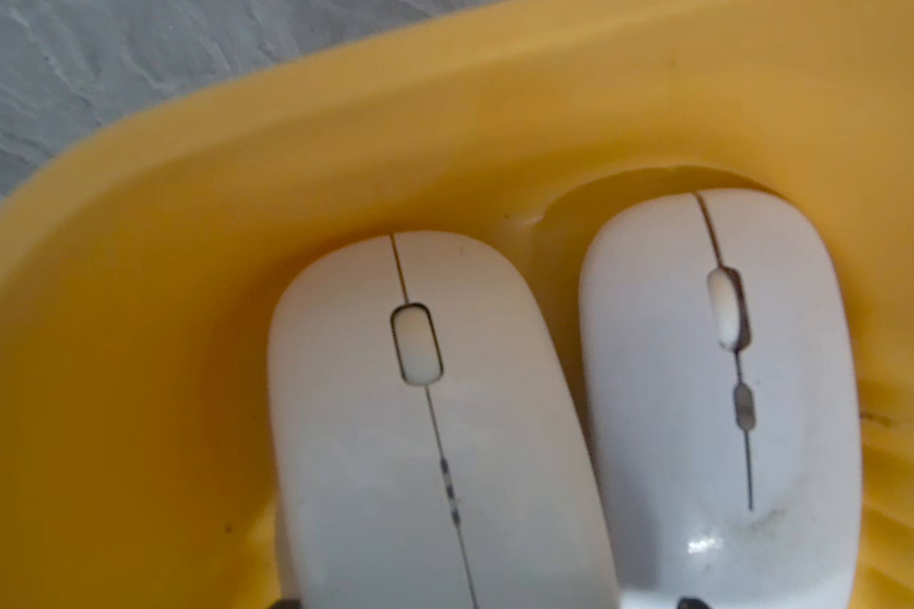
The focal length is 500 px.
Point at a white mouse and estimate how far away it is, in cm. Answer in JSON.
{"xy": [454, 574], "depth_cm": 8.4}
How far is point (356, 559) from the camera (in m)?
0.084
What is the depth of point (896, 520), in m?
0.124
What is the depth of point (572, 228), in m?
0.117
